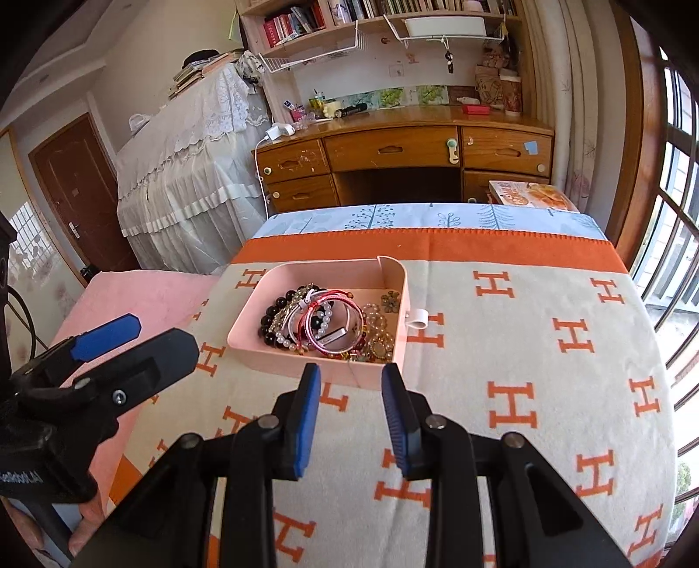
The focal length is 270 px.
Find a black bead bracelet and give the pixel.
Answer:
(270, 316)

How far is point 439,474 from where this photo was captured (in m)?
0.06

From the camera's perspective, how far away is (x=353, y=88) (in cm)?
107.3

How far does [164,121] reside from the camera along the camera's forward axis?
1019 mm

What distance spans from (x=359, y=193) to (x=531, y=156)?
29.65 inches

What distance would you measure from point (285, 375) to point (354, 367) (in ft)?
0.31

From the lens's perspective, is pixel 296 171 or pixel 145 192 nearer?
pixel 296 171

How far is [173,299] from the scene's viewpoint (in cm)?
67.0

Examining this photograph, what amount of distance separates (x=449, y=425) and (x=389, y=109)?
1.36 m

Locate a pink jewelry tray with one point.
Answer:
(262, 348)

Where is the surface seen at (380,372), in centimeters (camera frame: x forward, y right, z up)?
(20.6, 2.4, -5.6)

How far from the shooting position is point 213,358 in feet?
1.01

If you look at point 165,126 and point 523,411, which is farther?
point 165,126

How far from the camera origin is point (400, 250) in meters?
0.36

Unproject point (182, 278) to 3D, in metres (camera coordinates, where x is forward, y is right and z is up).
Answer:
(0.743, -0.546, 0.074)

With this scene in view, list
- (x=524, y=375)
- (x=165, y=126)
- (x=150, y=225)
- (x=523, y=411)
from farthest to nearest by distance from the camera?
(x=150, y=225), (x=165, y=126), (x=524, y=375), (x=523, y=411)

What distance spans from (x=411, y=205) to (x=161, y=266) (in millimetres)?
2007

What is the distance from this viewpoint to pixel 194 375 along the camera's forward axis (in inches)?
11.62

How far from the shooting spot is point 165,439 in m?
0.23
